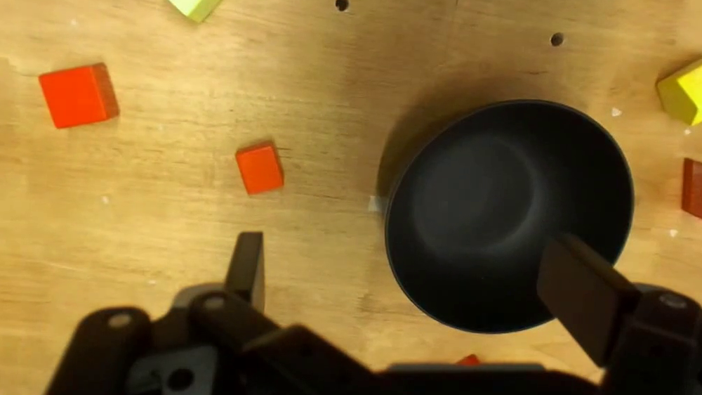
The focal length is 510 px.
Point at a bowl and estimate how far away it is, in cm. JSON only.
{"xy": [495, 206], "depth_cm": 41.3}
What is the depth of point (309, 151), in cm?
39.5
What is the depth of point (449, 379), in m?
0.093
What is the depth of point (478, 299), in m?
0.404
